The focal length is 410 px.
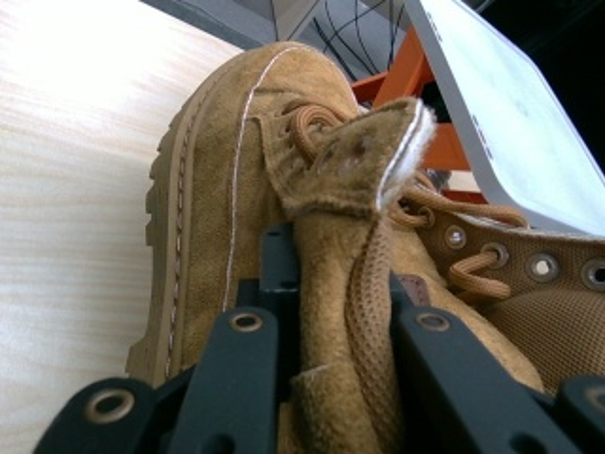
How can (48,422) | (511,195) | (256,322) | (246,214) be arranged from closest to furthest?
(256,322), (246,214), (48,422), (511,195)

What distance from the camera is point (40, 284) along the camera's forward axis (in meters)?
0.225

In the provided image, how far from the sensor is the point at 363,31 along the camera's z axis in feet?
7.525

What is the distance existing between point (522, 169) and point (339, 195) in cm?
25.3

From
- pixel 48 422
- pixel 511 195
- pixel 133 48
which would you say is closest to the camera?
pixel 48 422

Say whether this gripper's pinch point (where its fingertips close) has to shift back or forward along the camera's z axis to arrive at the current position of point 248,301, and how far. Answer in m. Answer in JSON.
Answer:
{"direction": "back", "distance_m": 0.028}

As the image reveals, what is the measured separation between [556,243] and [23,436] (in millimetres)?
243

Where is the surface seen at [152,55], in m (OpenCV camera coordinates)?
(-0.137, -0.156, 0.362)

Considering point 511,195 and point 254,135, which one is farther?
point 511,195

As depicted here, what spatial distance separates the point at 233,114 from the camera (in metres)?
0.161

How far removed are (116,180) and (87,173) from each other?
19mm

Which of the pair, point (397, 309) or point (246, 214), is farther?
point (246, 214)

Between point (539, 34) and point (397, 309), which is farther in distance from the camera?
point (539, 34)

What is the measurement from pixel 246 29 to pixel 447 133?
157.1 centimetres

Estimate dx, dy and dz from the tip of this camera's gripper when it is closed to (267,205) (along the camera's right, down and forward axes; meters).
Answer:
(-0.015, -0.014, 0.020)

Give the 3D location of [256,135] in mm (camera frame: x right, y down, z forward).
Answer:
(-18, -35, 154)

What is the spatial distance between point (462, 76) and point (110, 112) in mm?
267

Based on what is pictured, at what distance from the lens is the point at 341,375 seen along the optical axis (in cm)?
7.0

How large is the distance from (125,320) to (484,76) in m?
0.335

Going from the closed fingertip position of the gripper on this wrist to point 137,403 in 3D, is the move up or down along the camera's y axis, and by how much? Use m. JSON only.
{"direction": "down", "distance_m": 0.018}

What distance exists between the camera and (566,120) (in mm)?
453

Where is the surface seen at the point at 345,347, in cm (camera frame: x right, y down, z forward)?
(0.7, 2.1, 7.3)

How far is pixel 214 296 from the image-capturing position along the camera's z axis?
126 millimetres

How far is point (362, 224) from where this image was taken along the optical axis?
0.272 ft

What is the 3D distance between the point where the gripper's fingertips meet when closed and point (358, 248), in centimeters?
3.2

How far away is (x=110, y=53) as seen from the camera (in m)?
0.333

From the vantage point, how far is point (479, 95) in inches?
12.41
